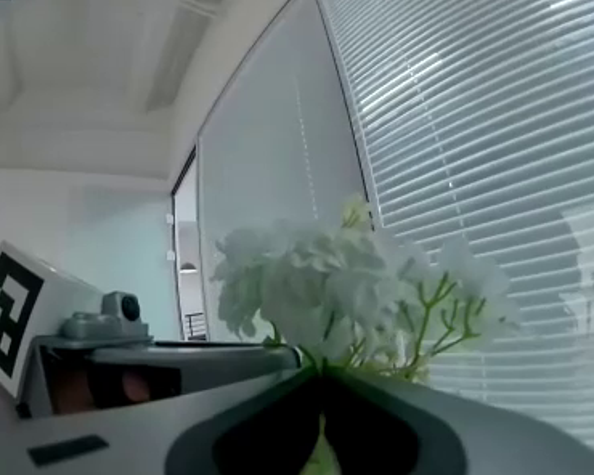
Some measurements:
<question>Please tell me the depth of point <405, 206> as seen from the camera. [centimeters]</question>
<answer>About 42.8 centimeters.</answer>
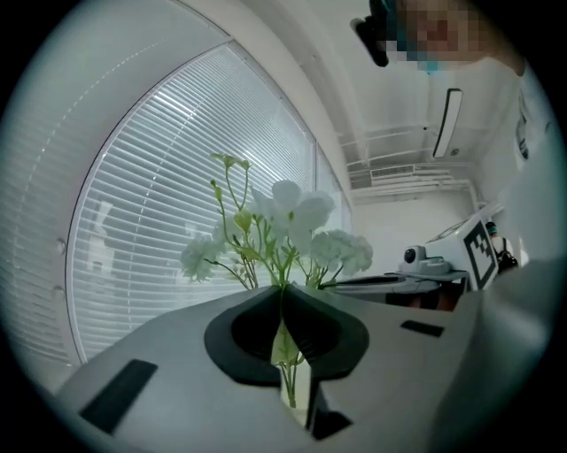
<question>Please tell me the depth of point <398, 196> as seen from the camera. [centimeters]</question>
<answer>About 272.9 centimeters.</answer>
